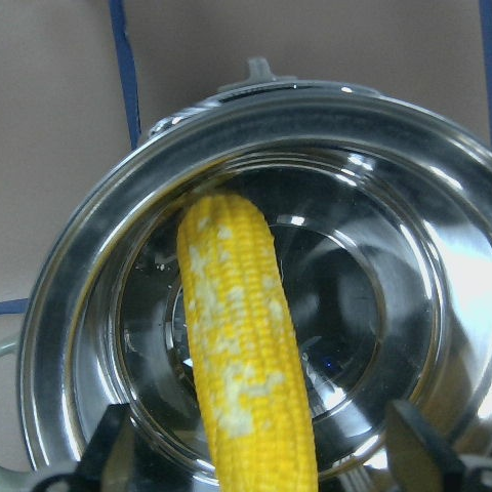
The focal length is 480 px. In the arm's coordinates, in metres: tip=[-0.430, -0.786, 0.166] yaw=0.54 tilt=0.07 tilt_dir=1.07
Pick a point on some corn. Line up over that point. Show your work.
Corn: pixel (249, 381)
Spot straight below the gripper: (241, 369)
Offset right in the image ≈ 0.003 m
Offset up in the image ≈ -0.005 m
Image right, in the arm's axes = (cos(yaw), sin(yaw)) = (cos(0.54), sin(0.54)) = (0.858, 0.514)
Image up, in the arm's axes = (-sin(yaw), cos(yaw)) = (-0.514, 0.858)
Move = offset right × image right + offset up × image up = 0.003 × (0.858, 0.514) + (-0.005) × (-0.514, 0.858) = (0.005, -0.003) m
Goal = tip + move = (-0.430, -0.786) + (0.005, -0.003) = (-0.425, -0.789) m
Distance to move = √(0.005² + (-0.003)²) = 0.006 m
Lined up to begin with (within 0.02 m)? 0.006 < 0.02, so yes
